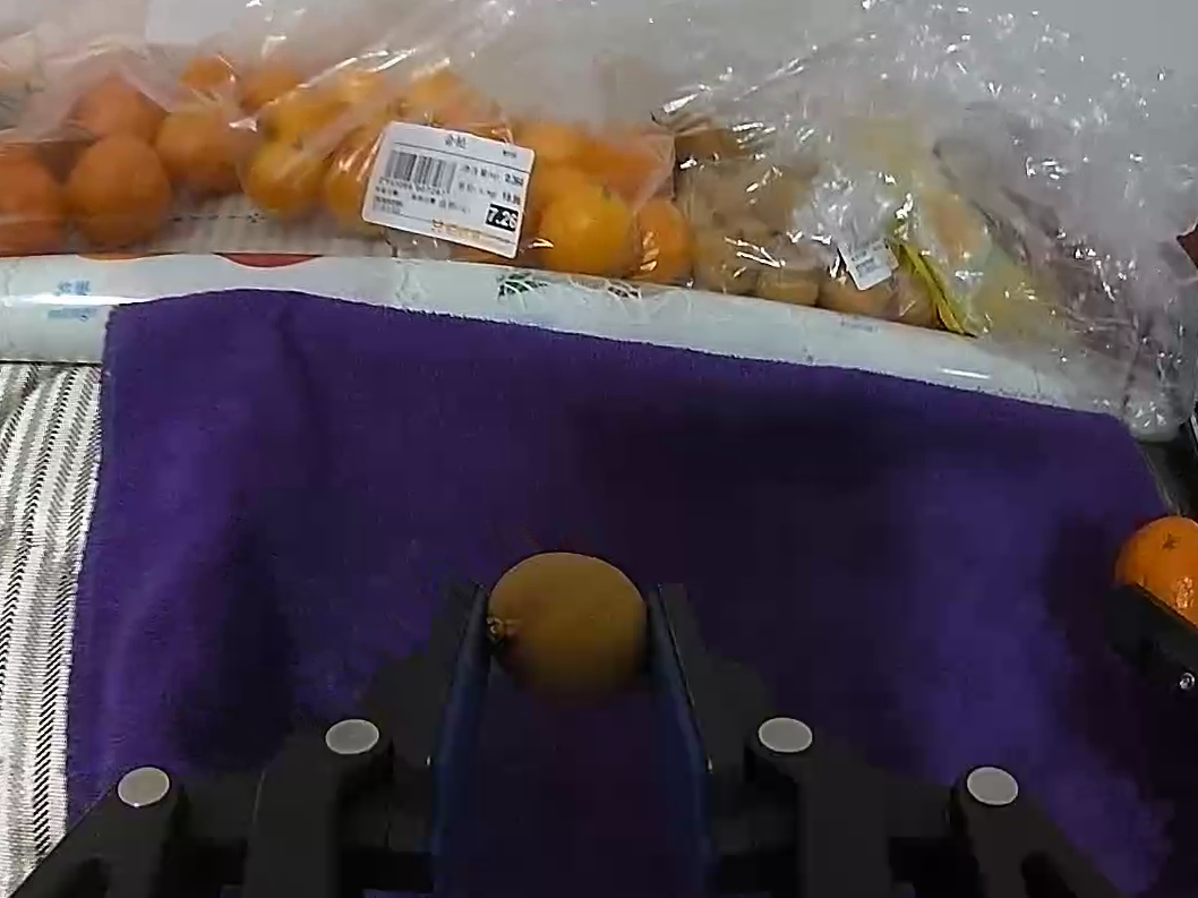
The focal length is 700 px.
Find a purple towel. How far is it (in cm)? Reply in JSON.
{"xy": [689, 454], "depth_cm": 18.7}
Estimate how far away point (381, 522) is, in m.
0.15
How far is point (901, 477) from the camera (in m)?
0.21
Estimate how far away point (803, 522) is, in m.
0.19
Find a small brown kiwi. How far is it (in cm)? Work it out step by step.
Position in the image: (567, 625)
Endpoints: (567, 553), (567, 692)
Size in pixels = 692 − 553 = 139 px
Real size ≈ 2.3 cm
Depth = focal length × real size / size in pixels = 700 × 2.3 / 139 = 11.6 cm
